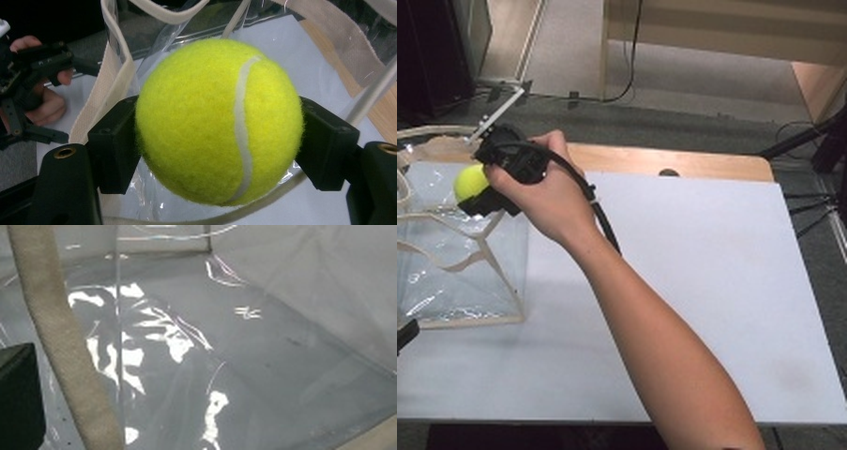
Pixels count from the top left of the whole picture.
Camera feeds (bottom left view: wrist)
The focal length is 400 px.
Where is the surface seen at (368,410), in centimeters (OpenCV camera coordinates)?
(9.6, 4.1, 22.5)

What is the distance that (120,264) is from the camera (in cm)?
35.4

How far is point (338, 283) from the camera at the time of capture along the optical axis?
377mm

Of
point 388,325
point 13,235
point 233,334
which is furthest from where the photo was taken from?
point 388,325

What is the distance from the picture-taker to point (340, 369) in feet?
0.837

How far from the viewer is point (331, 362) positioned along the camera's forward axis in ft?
0.856

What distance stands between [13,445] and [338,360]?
228mm

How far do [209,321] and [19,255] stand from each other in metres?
0.196

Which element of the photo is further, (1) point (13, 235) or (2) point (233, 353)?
(2) point (233, 353)

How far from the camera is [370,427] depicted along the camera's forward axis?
0.208 m

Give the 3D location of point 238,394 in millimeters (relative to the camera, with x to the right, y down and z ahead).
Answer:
(23, 32, 224)

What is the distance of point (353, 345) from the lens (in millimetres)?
283

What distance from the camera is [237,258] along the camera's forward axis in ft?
1.307

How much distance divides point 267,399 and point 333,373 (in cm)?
5.5

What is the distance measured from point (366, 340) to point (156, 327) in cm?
15.3

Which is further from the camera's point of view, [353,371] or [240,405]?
[353,371]

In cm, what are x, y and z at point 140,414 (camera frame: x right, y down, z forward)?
(-2.9, 3.9, 20.4)

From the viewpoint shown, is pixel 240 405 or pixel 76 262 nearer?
pixel 240 405

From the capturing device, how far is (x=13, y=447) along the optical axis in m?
0.077

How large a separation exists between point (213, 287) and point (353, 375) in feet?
0.453

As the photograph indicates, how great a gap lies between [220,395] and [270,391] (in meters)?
0.030

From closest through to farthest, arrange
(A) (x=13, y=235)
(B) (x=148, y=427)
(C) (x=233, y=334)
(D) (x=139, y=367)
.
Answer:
(A) (x=13, y=235)
(B) (x=148, y=427)
(D) (x=139, y=367)
(C) (x=233, y=334)

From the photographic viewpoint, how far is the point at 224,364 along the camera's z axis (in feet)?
0.803
